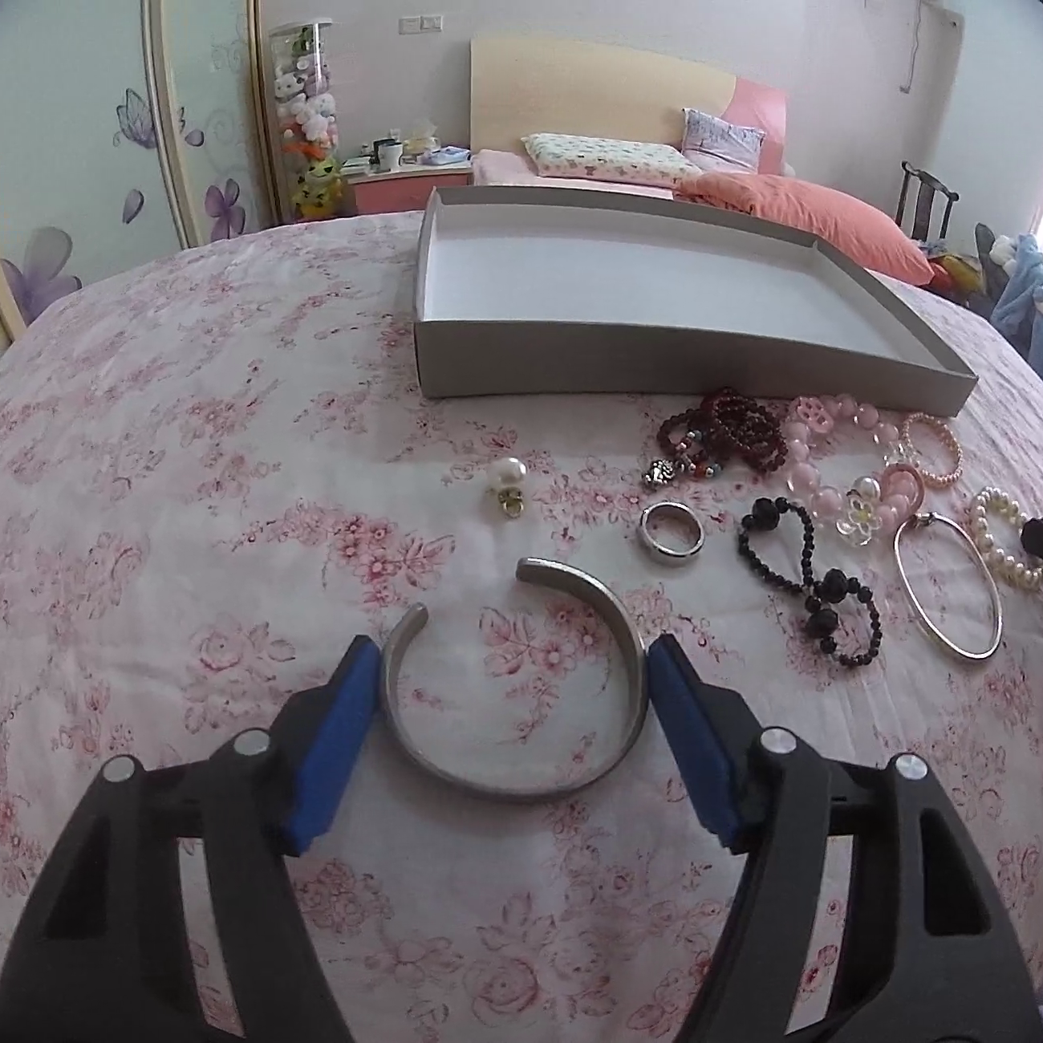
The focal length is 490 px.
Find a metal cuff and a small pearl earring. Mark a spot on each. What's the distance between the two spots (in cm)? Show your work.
Metal cuff: pixel (533, 570), depth ≈ 13.9 cm
Small pearl earring: pixel (506, 476), depth ≈ 15.4 cm
Gap in the image plane ≈ 2.9 cm
Depth gap = 15.4 - 13.9 = 1.5 cm
Total distance = sqrt(gap in the image plane^2 + depth gap^2) = sqrt(2.9^2 + 1.5^2) = 3.3 cm
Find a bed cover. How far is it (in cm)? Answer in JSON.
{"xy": [207, 476], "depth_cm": 15.9}
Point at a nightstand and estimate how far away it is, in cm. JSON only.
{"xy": [407, 186], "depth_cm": 149.8}
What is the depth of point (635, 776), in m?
0.107
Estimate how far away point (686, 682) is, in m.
0.089
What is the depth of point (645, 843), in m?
0.097
